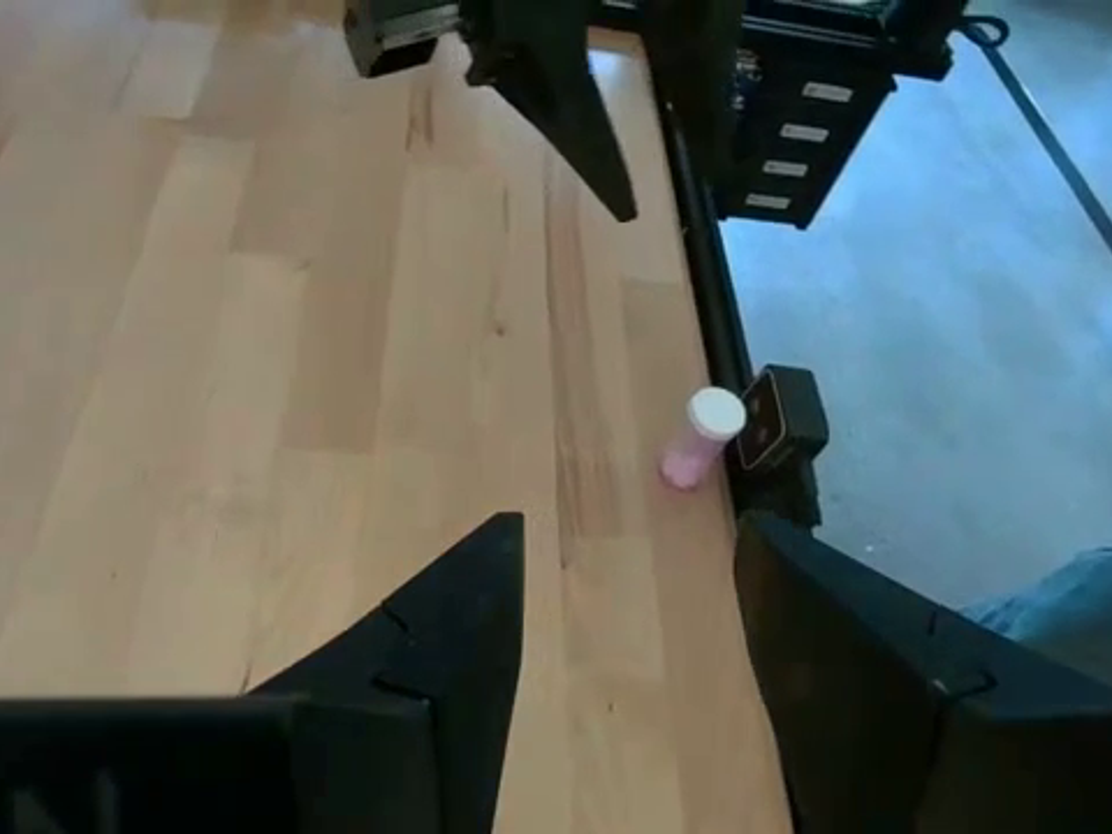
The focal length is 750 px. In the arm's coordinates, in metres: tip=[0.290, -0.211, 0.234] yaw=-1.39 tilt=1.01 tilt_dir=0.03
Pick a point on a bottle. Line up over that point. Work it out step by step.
Bottle: pixel (696, 441)
Where the gripper would land: (446, 822)
Gap right in the image ≈ 0.101 m
Gap up in the image ≈ 0.163 m
Image right, in the arm's axes = (cos(yaw), sin(yaw)) = (cos(-1.39), sin(-1.39)) = (0.180, -0.984)
Image up, in the arm's axes = (-sin(yaw), cos(yaw)) = (0.984, 0.180)
Move = gap right × image right + gap up × image up = 0.101 × (0.180, -0.984) + 0.163 × (0.984, 0.180) = (0.179, -0.070) m
Target = tip + move = (0.290, -0.211) + (0.179, -0.070) = (0.469, -0.281) m
Length of the move = √(0.179² + (-0.070)²) = 0.192 m
Already lined up (within 0.02 m)? 0.192 ≥ 0.02, so no
